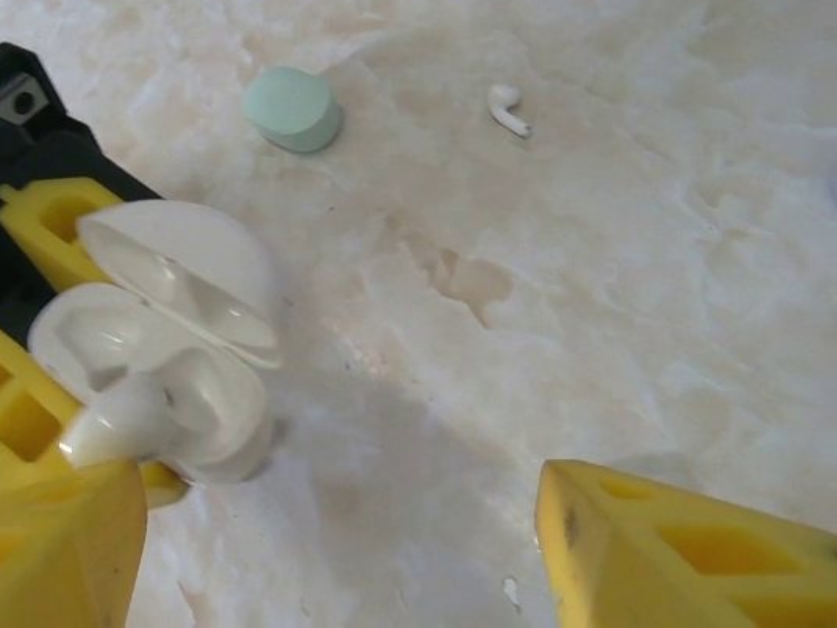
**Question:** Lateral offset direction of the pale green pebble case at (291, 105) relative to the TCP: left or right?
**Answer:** Confirmed: left.

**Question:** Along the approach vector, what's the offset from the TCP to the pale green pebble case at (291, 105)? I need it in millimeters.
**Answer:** About 276 millimeters, forward only.

